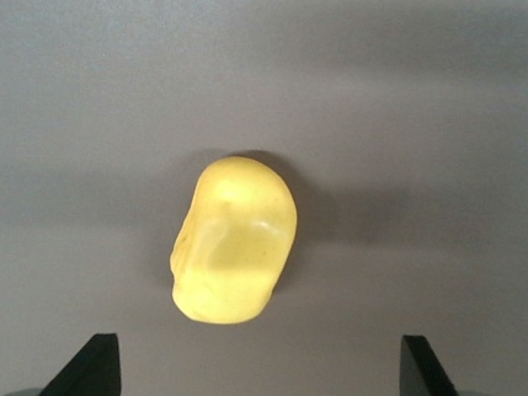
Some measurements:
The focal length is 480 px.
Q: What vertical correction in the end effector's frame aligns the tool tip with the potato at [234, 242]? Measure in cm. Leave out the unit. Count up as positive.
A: +3.1
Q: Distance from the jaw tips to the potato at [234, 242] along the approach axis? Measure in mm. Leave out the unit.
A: 57
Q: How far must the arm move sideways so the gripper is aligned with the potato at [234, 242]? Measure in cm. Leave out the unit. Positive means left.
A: +1.5
